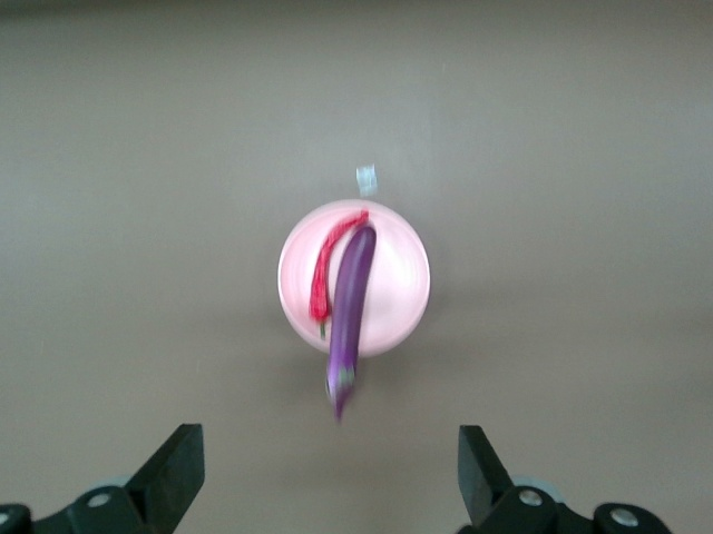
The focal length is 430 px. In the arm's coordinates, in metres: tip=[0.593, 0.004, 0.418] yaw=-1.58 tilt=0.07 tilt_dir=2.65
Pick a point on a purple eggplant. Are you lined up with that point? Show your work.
Purple eggplant: at (352, 277)
Where the gripper would land: (361, 274)
Gap right in the picture ≈ -0.012 m
Gap up in the picture ≈ -0.004 m
Picture right, in the arm's axes = (cos(yaw), sin(yaw)) = (cos(-1.58), sin(-1.58)) = (-0.009, -1.000)
Picture up, in the arm's axes = (-sin(yaw), cos(yaw)) = (1.000, -0.009)
Move = gap right × picture right + gap up × picture up = -0.012 × (-0.009, -1.000) + (-0.004) × (1.000, -0.009) = (-0.004, 0.012) m
Target = tip + move = (0.593, 0.004) + (-0.004, 0.012) = (0.589, 0.016) m
Length of the move = √((-0.004)² + 0.012²) = 0.013 m
Lined up (within 0.02 m)? 0.013 < 0.02, so yes
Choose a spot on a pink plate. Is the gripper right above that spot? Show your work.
Pink plate: at (399, 278)
Where the gripper would land: (361, 274)
Gap right in the picture ≈ 0.050 m
Gap up in the picture ≈ -0.011 m
Picture right, in the arm's axes = (cos(yaw), sin(yaw)) = (cos(-1.58), sin(-1.58)) = (-0.009, -1.000)
Picture up, in the arm's axes = (-sin(yaw), cos(yaw)) = (1.000, -0.009)
Move = gap right × picture right + gap up × picture up = 0.050 × (-0.009, -1.000) + (-0.011) × (1.000, -0.009) = (-0.011, -0.050) m
Target = tip + move = (0.593, 0.004) + (-0.011, -0.050) = (0.582, -0.046) m
Length of the move = √((-0.011)² + (-0.050)²) = 0.051 m
Lined up (within 0.02 m)? 0.051 ≥ 0.02, so no
